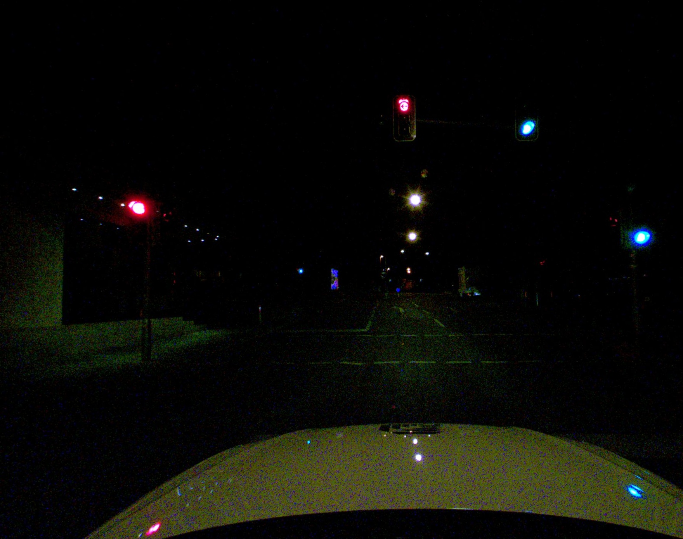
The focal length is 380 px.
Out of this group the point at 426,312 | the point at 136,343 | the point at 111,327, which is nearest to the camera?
the point at 111,327

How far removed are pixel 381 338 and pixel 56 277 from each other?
23.6 ft

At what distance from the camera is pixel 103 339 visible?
30.3 feet

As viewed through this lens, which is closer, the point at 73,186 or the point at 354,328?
the point at 73,186

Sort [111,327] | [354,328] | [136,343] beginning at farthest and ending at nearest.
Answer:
1. [354,328]
2. [136,343]
3. [111,327]

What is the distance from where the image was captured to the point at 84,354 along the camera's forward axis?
8759mm

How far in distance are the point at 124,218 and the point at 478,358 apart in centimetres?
876

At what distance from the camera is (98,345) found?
358 inches

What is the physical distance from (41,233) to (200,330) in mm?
5546

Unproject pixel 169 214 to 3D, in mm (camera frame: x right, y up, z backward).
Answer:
(-3462, 1108, -8552)

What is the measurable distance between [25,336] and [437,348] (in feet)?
25.7

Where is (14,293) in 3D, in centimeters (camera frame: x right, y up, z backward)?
(-549, -42, -750)

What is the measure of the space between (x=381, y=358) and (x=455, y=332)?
4.39m

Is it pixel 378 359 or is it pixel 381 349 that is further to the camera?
pixel 381 349

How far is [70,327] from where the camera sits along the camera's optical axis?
8512 mm

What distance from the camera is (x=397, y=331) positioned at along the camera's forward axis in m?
11.9

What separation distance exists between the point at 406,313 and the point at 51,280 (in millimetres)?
14178

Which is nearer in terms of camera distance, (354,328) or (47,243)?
(47,243)

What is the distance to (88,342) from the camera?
888cm

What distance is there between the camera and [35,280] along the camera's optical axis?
7875mm

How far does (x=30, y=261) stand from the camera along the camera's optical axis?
25.6 feet

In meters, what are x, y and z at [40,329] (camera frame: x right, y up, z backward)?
(-5.37, -1.09, -7.88)

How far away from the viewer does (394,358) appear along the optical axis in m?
7.62
